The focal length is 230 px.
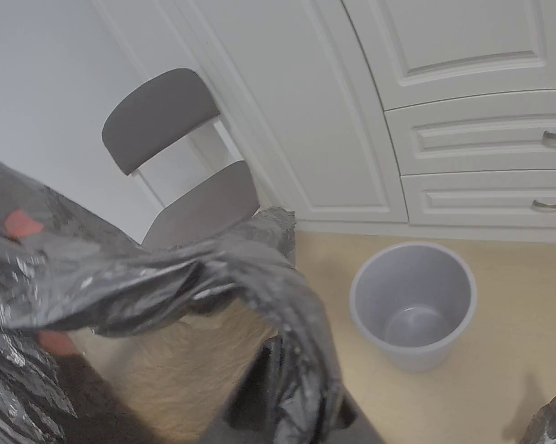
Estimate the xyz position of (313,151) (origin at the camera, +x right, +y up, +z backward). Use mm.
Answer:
(104, 206, -660)

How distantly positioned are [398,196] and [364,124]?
0.235 meters

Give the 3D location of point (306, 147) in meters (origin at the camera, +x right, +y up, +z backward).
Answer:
(0.082, 0.219, -0.663)

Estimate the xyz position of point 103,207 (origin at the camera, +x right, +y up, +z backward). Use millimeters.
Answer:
(-753, 58, -866)

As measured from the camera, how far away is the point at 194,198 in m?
0.669

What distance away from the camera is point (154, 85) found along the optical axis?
1.964ft

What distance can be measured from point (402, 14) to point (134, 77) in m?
0.967

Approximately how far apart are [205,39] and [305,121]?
372 millimetres

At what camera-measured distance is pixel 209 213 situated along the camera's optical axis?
21.09 inches

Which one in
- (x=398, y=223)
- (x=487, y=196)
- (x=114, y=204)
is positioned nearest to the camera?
(x=487, y=196)

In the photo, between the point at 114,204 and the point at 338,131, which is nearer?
the point at 338,131

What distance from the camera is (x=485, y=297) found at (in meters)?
0.458

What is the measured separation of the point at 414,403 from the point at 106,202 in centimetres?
124.5

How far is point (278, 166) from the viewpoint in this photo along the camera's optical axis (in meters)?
0.784

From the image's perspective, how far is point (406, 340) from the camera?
1.650 ft

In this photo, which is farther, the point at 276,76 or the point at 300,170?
the point at 300,170

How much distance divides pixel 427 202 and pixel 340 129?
1.026 feet

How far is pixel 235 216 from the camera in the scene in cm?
46.3

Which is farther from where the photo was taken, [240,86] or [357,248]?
[357,248]

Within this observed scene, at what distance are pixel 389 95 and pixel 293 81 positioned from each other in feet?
0.770

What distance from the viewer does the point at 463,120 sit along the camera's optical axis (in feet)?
1.239

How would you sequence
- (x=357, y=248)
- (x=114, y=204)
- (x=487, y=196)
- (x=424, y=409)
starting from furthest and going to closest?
(x=114, y=204)
(x=357, y=248)
(x=487, y=196)
(x=424, y=409)

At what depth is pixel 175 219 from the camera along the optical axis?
62.1 centimetres
